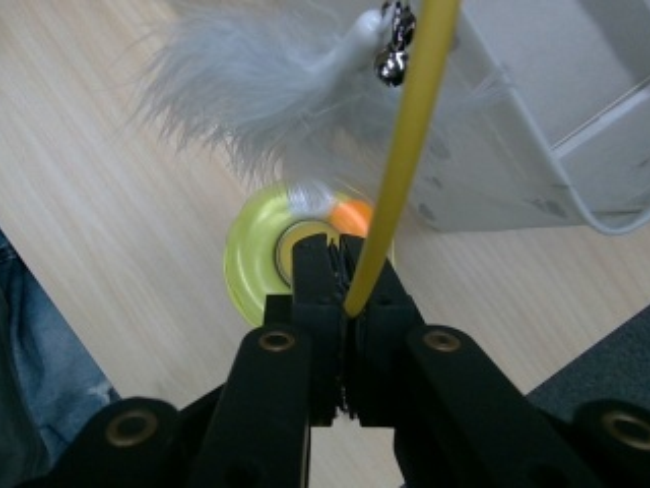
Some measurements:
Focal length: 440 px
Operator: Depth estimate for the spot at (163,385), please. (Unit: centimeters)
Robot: Approximately 37.4 centimeters.
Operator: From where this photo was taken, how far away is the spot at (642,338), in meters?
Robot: Roughly 1.076 meters.
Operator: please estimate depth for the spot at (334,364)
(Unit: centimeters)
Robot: 8.4 centimeters from the camera.
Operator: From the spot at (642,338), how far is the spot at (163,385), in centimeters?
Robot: They're about 112.8 centimeters apart.
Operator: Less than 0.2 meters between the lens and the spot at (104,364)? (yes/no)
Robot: No
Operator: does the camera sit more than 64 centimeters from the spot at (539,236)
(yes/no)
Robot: No
